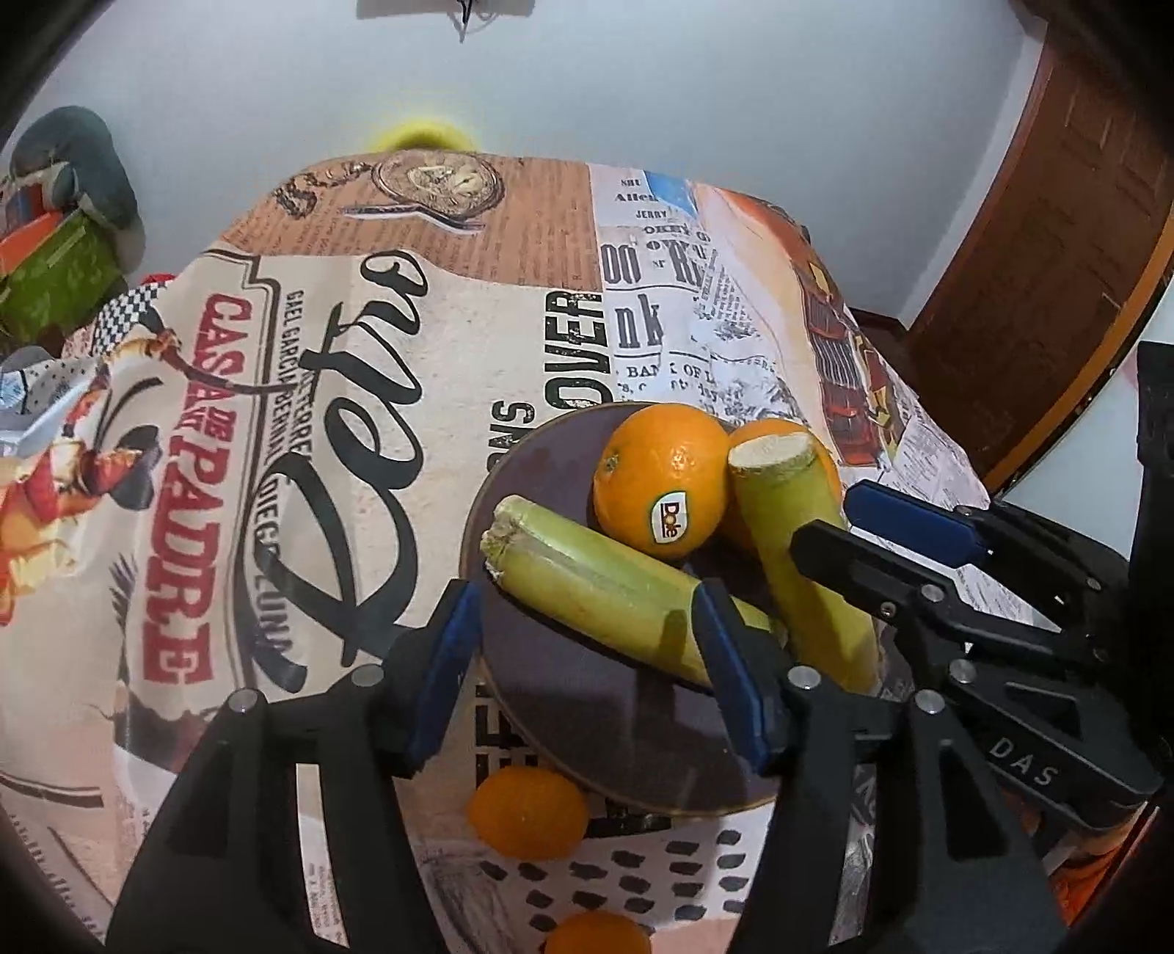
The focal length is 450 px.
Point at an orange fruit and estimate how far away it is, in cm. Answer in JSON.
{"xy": [658, 485], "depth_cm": 15.3}
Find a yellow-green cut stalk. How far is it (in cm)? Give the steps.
Pixel: (601, 588)
Opposite edges: (584, 634), (625, 546)
Size in the image = sqrt((625 - 584)**2 + (634 - 546)**2) = 97 px
True size ~ 3.3 cm
Distance from the camera = focal length * true size / size in the image = 450 * 3.3 / 97 = 15.3 cm
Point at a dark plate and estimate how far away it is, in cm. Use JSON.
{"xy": [646, 740], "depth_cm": 13.7}
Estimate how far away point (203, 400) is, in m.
0.183
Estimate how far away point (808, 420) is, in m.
0.279
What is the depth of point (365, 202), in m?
0.289
